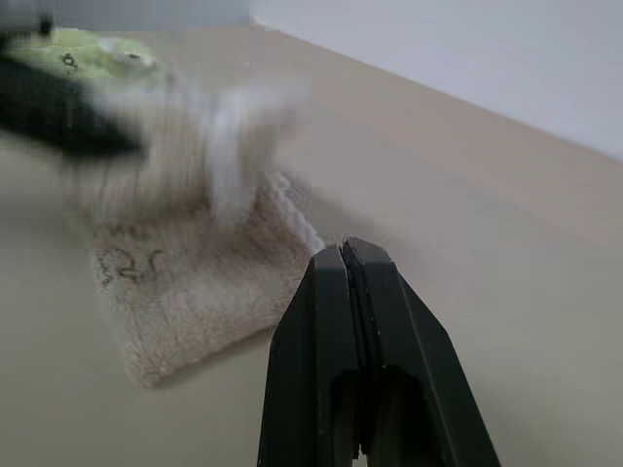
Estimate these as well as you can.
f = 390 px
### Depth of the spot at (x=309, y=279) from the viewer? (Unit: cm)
about 7.6 cm

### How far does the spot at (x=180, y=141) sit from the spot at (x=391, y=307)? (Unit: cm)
about 11.6 cm

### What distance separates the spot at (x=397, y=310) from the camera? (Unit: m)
about 0.066 m

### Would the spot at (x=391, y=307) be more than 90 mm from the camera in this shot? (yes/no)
no

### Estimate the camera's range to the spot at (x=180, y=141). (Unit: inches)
about 5.9 in

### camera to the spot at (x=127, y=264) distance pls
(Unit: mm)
about 169 mm

